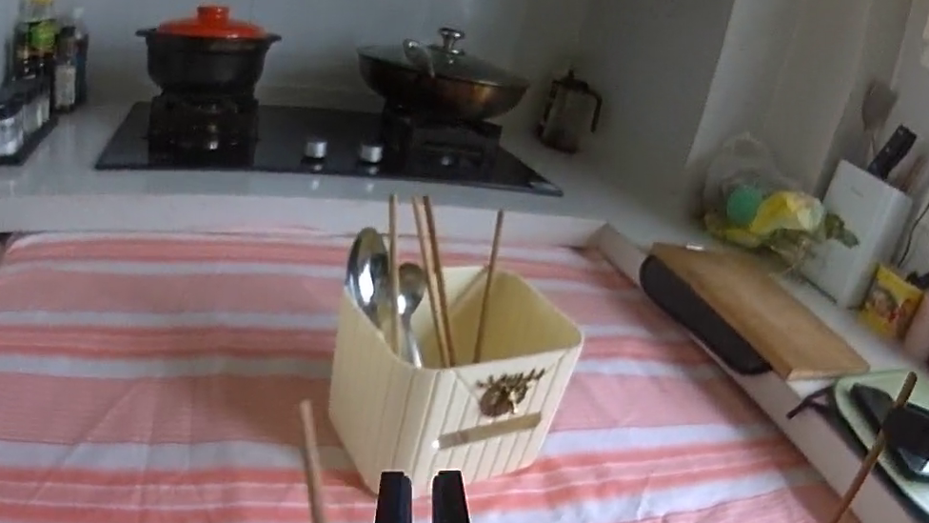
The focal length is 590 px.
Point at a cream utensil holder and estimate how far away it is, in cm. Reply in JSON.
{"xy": [454, 391], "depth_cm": 38.3}
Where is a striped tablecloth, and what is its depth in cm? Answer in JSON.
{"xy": [116, 433], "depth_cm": 41.7}
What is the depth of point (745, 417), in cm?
61.6
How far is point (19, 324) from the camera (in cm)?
49.8
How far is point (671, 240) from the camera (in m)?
0.91
